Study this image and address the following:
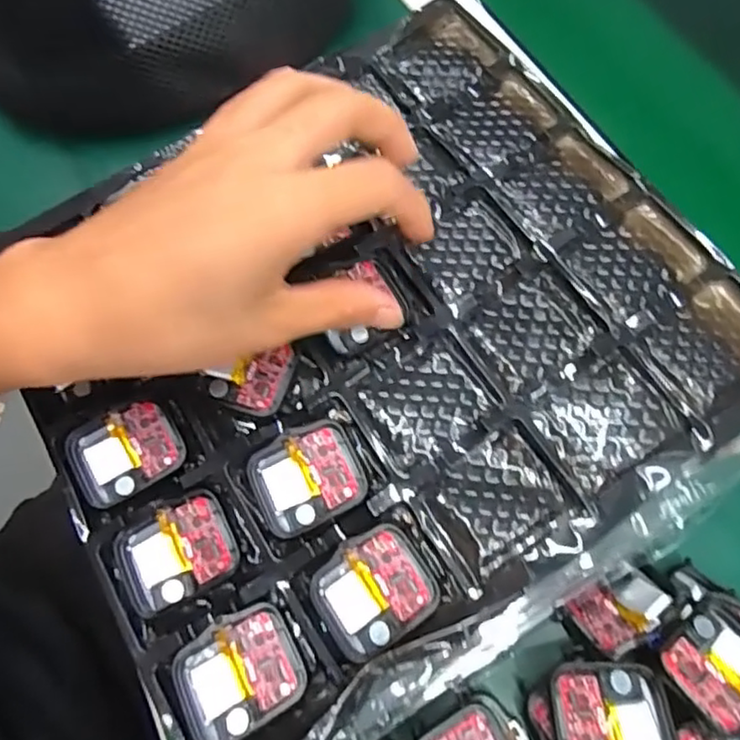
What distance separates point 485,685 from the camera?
0.890 feet

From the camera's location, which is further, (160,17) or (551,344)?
(160,17)

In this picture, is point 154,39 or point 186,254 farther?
point 154,39

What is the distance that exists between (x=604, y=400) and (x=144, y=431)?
0.622 ft

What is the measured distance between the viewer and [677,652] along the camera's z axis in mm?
252

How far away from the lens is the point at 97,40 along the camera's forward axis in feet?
1.087

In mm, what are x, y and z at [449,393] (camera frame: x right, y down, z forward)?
(34, 9, 270)

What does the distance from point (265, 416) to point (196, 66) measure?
0.691ft

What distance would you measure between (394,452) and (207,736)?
118 mm

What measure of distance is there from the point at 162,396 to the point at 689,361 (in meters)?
0.222

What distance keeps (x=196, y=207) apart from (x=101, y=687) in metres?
0.353

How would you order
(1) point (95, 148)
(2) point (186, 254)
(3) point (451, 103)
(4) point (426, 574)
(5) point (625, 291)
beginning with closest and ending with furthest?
(2) point (186, 254) → (4) point (426, 574) → (5) point (625, 291) → (3) point (451, 103) → (1) point (95, 148)

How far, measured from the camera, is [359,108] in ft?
0.764

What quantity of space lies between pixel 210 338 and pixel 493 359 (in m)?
0.121

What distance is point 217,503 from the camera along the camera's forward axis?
259 mm

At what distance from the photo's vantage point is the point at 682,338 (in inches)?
10.52

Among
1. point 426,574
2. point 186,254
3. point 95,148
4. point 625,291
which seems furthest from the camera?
point 95,148

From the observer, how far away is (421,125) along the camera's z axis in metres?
0.315

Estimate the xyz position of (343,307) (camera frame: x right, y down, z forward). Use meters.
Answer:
(-0.010, -0.025, 0.251)

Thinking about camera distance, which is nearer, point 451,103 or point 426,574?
point 426,574

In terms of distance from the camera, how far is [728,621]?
26.0cm

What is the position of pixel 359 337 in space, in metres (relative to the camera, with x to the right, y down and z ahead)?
(-0.004, -0.015, 0.276)

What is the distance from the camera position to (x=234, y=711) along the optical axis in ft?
0.760
